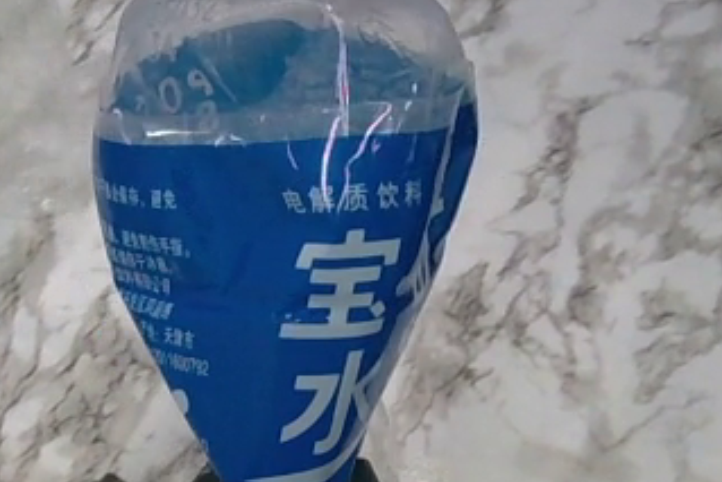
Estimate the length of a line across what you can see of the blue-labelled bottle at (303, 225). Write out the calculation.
Actual size ≈ 4.4 cm
Endpoints: (101, 206), (443, 239)
Size in pixels = √((443 - 101)² + (239 - 206)²) = 344 px
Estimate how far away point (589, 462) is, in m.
0.379
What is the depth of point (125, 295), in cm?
11.9
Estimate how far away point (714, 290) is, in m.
0.433
